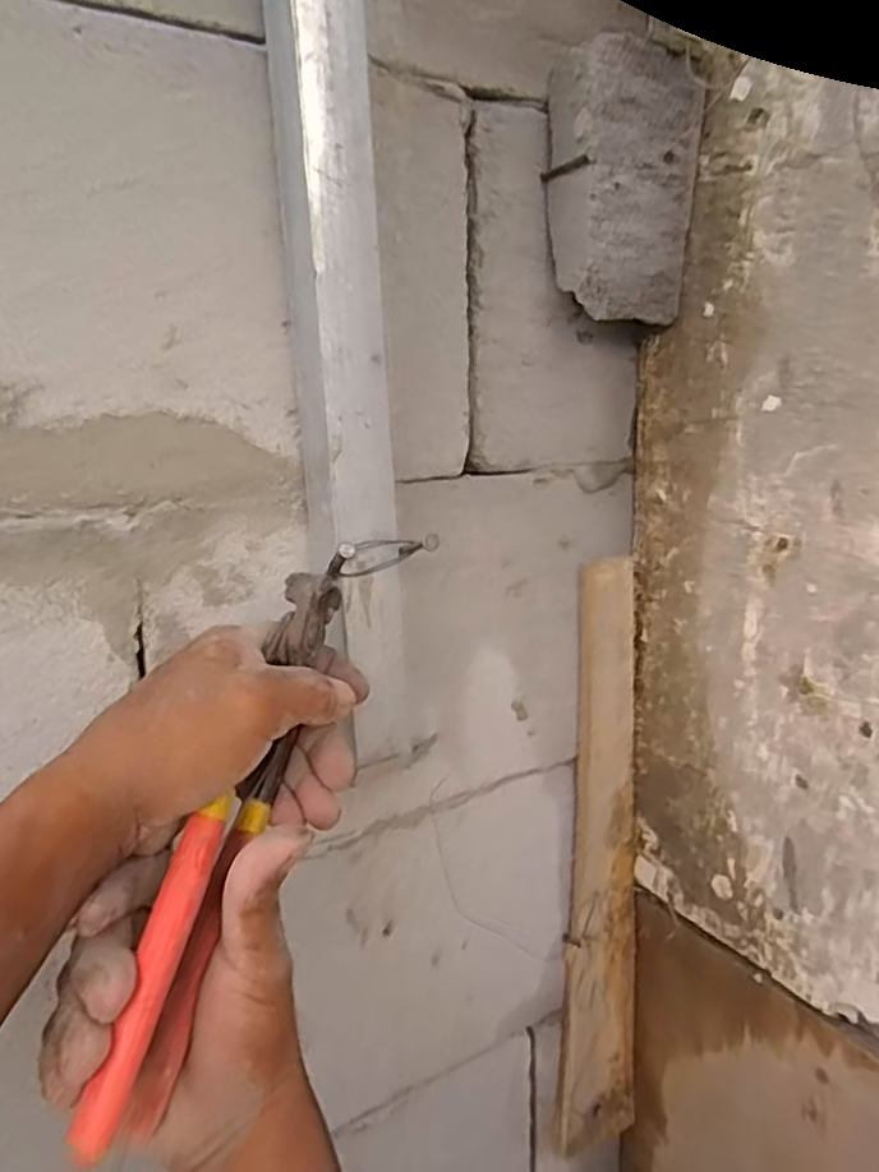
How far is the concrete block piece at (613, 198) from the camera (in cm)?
42.7
